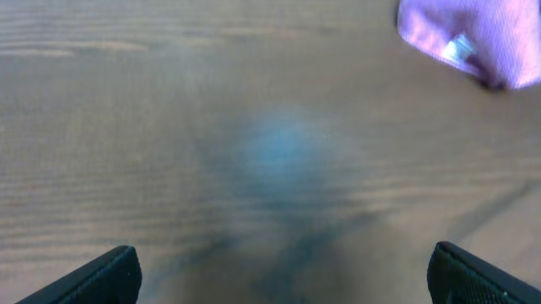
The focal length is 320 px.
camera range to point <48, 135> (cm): 23.3
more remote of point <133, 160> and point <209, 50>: point <209, 50>
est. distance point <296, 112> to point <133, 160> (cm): 12.7
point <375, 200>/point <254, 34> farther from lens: point <254, 34>
